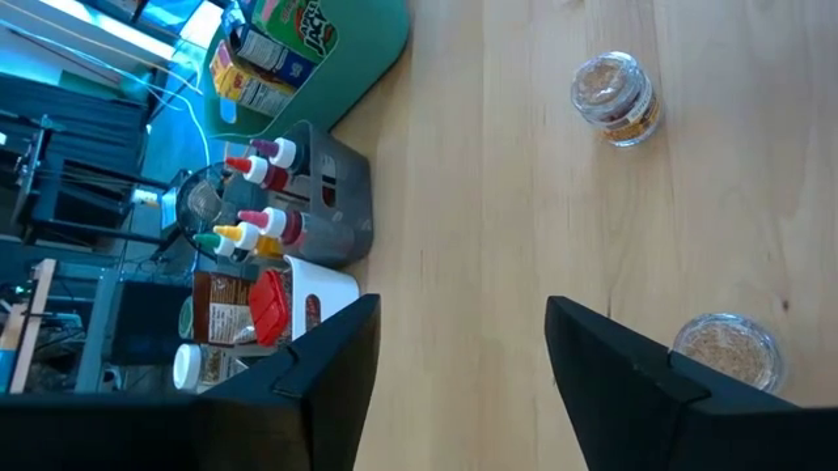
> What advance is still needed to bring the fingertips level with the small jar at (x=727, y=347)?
Roughly 54 mm.
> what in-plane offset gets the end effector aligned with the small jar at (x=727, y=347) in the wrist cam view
Right: 118 mm, then down: 47 mm.
